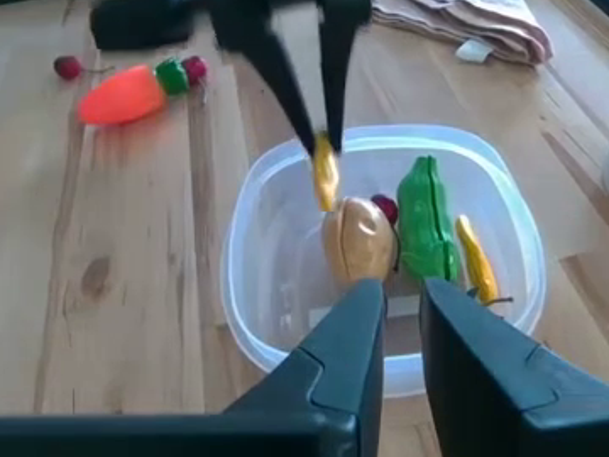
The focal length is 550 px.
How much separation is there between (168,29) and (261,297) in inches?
6.64

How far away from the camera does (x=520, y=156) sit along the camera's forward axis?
41.3 cm

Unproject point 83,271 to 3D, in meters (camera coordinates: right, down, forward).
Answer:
(-0.150, 0.029, 0.391)

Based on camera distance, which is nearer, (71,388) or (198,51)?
(71,388)

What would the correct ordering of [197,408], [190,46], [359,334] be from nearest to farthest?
[359,334]
[197,408]
[190,46]

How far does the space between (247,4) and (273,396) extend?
0.23m

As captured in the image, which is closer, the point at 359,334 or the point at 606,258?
the point at 359,334

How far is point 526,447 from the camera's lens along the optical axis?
56mm

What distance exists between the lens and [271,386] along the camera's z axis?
0.07 meters

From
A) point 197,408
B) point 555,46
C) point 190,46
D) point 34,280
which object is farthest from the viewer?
point 190,46

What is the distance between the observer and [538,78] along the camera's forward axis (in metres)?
0.48

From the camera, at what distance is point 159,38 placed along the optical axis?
0.887 feet

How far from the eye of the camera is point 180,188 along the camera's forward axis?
436mm

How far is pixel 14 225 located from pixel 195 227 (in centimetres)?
13.9

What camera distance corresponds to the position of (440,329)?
87 millimetres

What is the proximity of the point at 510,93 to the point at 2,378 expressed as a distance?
433 mm

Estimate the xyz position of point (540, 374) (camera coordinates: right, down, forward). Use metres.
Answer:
(0.029, 0.018, 0.065)

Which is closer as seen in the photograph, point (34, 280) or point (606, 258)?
point (606, 258)

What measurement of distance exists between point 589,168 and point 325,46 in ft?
0.79

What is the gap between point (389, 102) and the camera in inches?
18.89

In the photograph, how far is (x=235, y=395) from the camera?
0.32 metres

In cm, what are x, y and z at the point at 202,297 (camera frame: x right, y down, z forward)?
(-6.5, 4.4, 36.4)

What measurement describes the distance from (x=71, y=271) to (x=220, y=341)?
127 millimetres
